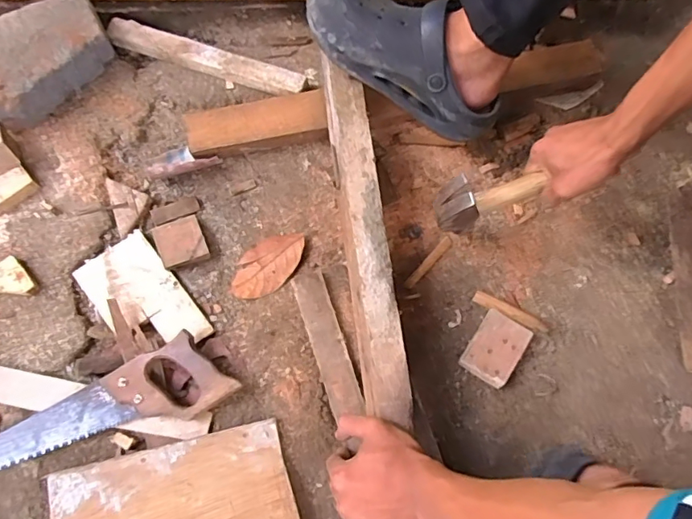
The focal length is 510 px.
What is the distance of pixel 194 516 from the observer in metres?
0.569

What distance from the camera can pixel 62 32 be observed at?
0.679 metres

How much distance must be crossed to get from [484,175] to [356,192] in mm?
221

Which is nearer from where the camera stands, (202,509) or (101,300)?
(202,509)

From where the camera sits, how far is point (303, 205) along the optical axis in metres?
0.696

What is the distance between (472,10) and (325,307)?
0.368m

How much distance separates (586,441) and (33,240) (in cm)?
73.7

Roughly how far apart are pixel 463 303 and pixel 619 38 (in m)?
0.489

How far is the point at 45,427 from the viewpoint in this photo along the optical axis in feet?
1.934

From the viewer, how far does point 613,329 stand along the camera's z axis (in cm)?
65.0

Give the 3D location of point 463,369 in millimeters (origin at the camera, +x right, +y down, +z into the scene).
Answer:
(144, 136, 638)

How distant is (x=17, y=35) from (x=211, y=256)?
1.282 ft

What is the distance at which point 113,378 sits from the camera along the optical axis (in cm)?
59.4

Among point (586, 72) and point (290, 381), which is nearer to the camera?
point (290, 381)

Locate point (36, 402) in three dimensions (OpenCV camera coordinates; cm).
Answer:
(-37.0, 17.1, 60.2)

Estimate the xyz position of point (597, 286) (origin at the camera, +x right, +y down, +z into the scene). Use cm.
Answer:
(32.0, 3.5, 66.7)

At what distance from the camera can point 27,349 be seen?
0.621m

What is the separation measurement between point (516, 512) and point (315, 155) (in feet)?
1.720

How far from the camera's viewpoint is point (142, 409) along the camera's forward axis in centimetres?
58.7

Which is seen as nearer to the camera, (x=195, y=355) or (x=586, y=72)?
(x=195, y=355)

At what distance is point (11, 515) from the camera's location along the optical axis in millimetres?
567

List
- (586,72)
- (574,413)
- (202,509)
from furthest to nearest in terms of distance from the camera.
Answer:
(586,72) → (574,413) → (202,509)

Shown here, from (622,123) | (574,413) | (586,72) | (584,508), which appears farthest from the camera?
(586,72)
